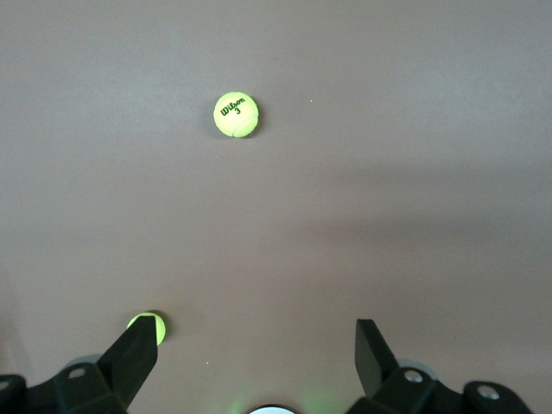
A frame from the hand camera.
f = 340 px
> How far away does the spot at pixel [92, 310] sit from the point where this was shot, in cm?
63.9 centimetres
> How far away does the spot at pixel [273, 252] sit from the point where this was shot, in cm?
61.2 centimetres
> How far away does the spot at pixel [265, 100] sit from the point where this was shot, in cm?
55.6 centimetres
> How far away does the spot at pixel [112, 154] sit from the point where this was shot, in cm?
57.6 centimetres
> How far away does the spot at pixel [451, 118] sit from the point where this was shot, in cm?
56.0 centimetres
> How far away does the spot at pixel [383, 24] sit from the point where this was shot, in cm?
53.0 centimetres
